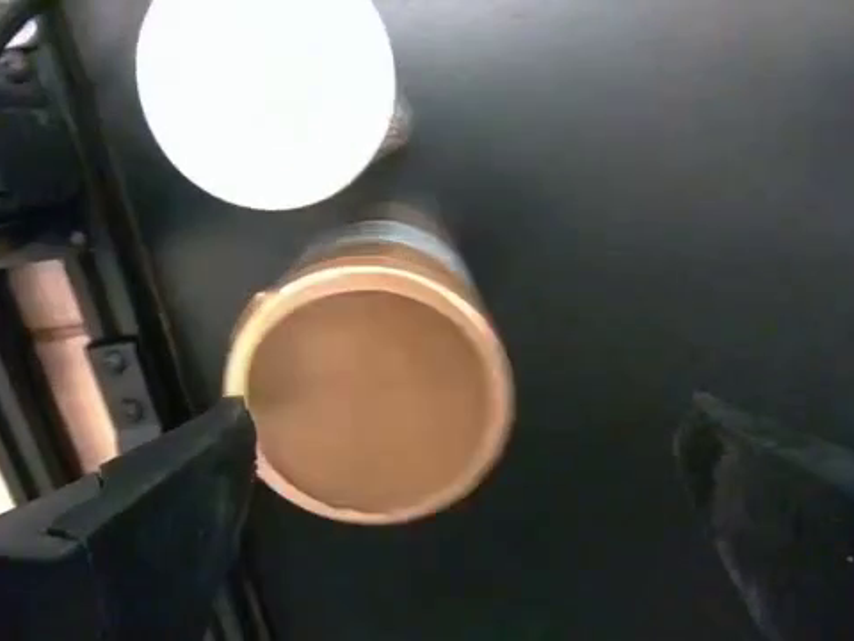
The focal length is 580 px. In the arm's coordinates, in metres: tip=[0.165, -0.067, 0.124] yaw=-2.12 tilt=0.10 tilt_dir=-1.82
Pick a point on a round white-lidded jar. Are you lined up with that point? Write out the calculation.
Round white-lidded jar: at (265, 93)
Going straight down, the gripper lands at: (459, 410)
Error right in the image ≈ -0.036 m
Error up in the image ≈ 0.060 m
Image right, in the arm's axes = (cos(yaw), sin(yaw)) = (cos(-2.12), sin(-2.12)) = (-0.522, -0.853)
Image up, in the arm's axes = (-sin(yaw), cos(yaw)) = (0.853, -0.522)
Move = error right * image right + error up * image up = -0.036 * (-0.522, -0.853) + 0.060 * (0.853, -0.522) = (0.070, -0.001) m
Goal = tip + move = (0.165, -0.067) + (0.070, -0.001) = (0.235, -0.068) m
Distance to move = sqrt(0.070^2 + (-0.001)^2) = 0.070 m
Lined up (within 0.02 m)? 0.070 >= 0.02, so no
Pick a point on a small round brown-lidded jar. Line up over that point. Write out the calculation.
Small round brown-lidded jar: at (369, 392)
Going straight down, the gripper lands at: (459, 410)
Error right in the image ≈ -0.018 m
Error up in the image ≈ 0.003 m
Image right, in the arm's axes = (cos(yaw), sin(yaw)) = (cos(-2.12), sin(-2.12)) = (-0.522, -0.853)
Image up, in the arm's axes = (-sin(yaw), cos(yaw)) = (0.853, -0.522)
Move = error right * image right + error up * image up = -0.018 * (-0.522, -0.853) + 0.003 * (0.853, -0.522) = (0.012, 0.014) m
Goal = tip + move = (0.165, -0.067) + (0.012, 0.014) = (0.177, -0.053) m
Distance to move = sqrt(0.012^2 + 0.014^2) = 0.018 m
Lined up already (within 0.02 m)? 0.018 < 0.02, so yes
